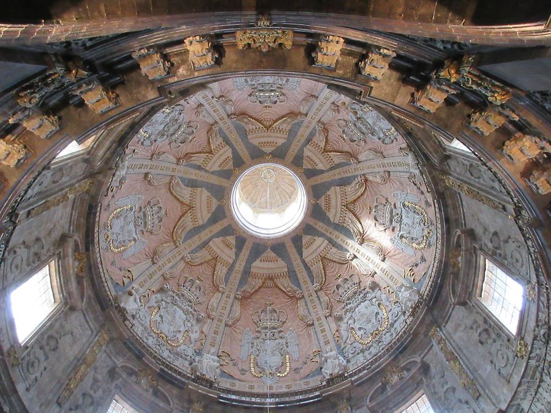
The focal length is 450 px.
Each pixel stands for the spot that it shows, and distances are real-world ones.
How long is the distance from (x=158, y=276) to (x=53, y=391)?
7.42m

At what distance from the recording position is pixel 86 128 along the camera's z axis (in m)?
10.4

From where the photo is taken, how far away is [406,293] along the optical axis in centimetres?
1986

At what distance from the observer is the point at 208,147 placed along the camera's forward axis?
73.6 ft

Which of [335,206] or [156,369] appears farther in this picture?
[335,206]

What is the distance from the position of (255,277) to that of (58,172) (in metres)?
13.3

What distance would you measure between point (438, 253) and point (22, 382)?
1560 centimetres

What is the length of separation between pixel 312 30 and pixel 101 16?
14.1 feet

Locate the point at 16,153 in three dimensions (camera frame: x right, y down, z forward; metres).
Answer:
(-5.44, -1.11, 9.49)

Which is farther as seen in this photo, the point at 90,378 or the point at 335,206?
the point at 335,206

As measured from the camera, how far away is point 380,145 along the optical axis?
64.0 ft

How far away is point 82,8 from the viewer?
8.98 metres

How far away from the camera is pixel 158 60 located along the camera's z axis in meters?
9.99

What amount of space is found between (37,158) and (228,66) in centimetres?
480

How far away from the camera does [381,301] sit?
21281mm

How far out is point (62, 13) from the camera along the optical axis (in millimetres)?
8984

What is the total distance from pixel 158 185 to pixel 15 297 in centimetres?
859

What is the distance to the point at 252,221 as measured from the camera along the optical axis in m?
26.8

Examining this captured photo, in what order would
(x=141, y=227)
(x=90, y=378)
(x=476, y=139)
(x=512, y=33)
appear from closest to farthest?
(x=512, y=33) < (x=476, y=139) < (x=90, y=378) < (x=141, y=227)

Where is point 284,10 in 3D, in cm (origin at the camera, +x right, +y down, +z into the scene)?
(19, -410, 945)

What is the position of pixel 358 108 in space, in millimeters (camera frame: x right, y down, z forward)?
(3407, -4023, 18531)

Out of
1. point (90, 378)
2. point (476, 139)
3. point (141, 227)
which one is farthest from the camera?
point (141, 227)
